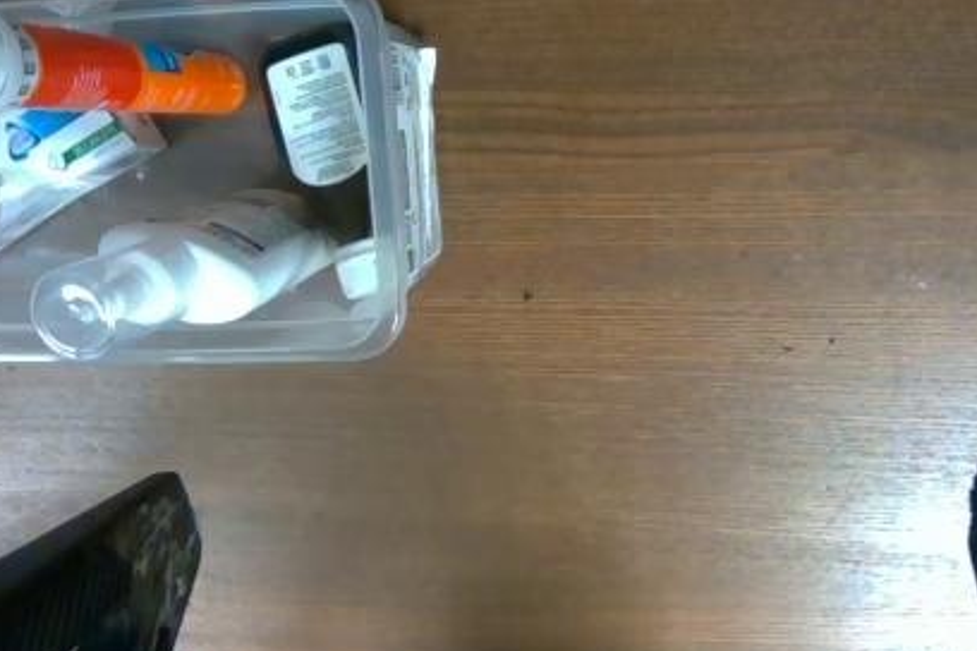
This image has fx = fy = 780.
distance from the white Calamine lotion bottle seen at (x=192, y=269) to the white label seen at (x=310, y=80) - 9 cm
